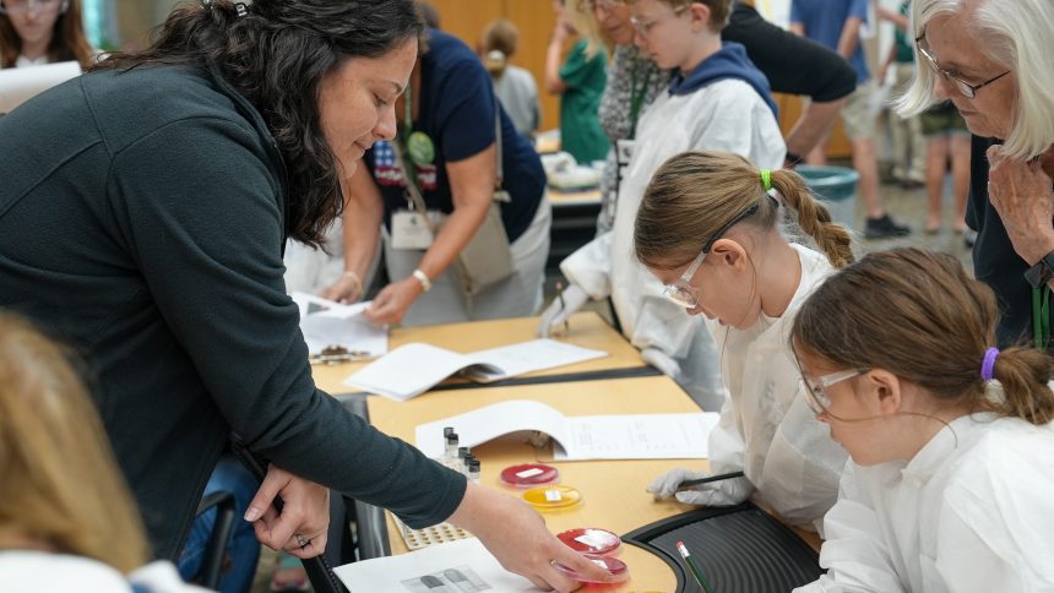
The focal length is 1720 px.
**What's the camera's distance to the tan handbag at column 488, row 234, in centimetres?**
Its depth is about 317.1 cm.

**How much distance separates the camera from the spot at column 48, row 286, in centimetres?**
Approximately 183.3 cm.

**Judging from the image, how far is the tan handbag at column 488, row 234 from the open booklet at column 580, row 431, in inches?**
~31.2 in

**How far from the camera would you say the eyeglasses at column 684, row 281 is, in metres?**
2.204 m from the camera.

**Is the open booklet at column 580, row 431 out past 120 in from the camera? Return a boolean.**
false

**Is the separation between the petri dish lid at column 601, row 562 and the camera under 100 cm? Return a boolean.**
false

